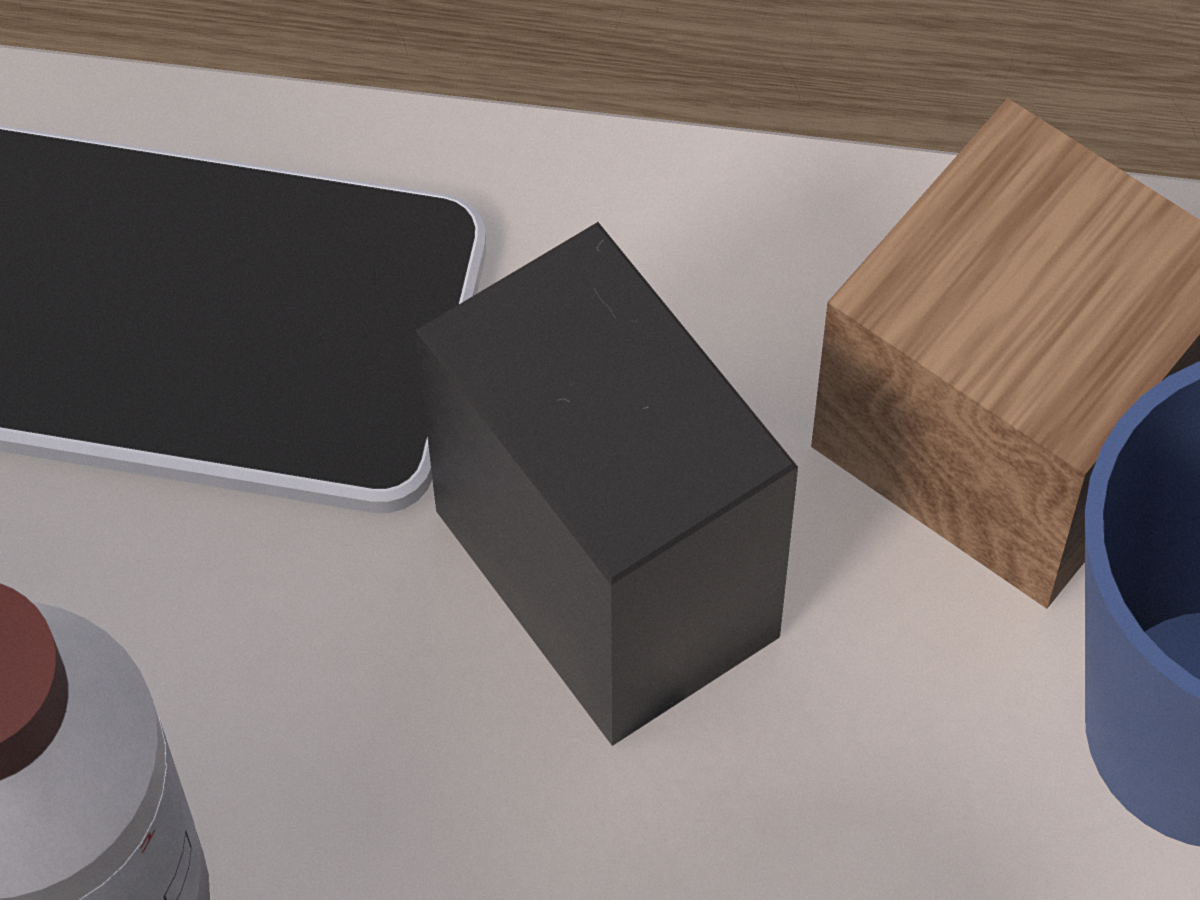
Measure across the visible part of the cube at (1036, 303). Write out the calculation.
Actual size ≈ 7.9 cm
Endpoints: (905, 511), (1121, 171)
Size in the image = √((1121 − 905)² + (511 − 171)²) = 403 px
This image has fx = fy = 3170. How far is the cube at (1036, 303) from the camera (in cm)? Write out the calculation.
Distance from the camera = focal length × actual size / size in the image = 3170 × 7.9 / 403 = 62.1 cm
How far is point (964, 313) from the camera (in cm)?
57.9
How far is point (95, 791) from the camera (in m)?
0.509
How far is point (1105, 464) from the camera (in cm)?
53.5
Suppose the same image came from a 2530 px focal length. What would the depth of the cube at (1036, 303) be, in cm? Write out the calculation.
Distance from the camera = focal length × actual size / size in the image = 2530 × 7.9 / 403 = 49.6 cm
